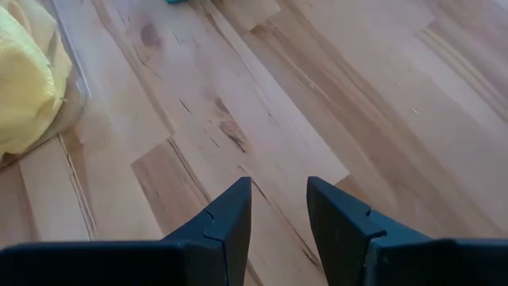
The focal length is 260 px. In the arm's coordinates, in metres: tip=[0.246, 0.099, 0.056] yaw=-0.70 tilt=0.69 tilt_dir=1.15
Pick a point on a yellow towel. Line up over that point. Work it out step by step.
Yellow towel: at (36, 63)
Spot straight below the gripper: (297, 201)
Gap right in the picture ≈ -0.202 m
Gap up in the picture ≈ 0.107 m
Picture right, in the arm's axes = (cos(yaw), sin(yaw)) = (cos(-0.70), sin(-0.70)) = (0.765, -0.644)
Picture up, in the arm's axes = (-sin(yaw), cos(yaw)) = (0.644, 0.765)
Move = gap right · picture right + gap up · picture up = -0.202 · (0.765, -0.644) + 0.107 · (0.644, 0.765) = (-0.086, 0.212) m
New position = tip + move = (0.246, 0.099) + (-0.086, 0.212) = (0.160, 0.311) m
Length of the move = √((-0.086)² + 0.212²) = 0.229 m
Lined up before moving (within 0.02 m)? 0.229 ≥ 0.02, so no
